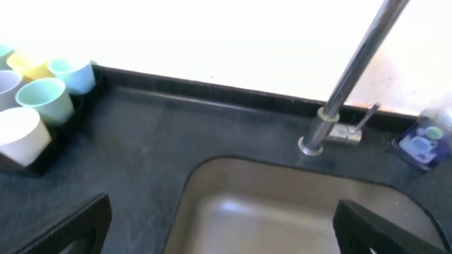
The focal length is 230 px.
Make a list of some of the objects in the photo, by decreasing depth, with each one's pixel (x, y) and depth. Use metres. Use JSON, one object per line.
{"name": "light blue cup", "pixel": [78, 75], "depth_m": 0.453}
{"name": "yellow cup", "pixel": [32, 66], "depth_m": 0.451}
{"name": "purple dish soap bottle", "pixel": [426, 144], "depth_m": 0.432}
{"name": "light green cup", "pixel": [49, 97], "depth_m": 0.427}
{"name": "black tray", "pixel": [61, 135], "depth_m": 0.409}
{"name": "chrome faucet", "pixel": [325, 125], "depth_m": 0.401}
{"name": "metal sink", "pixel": [231, 206], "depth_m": 0.382}
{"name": "white cup", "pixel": [23, 135], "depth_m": 0.341}

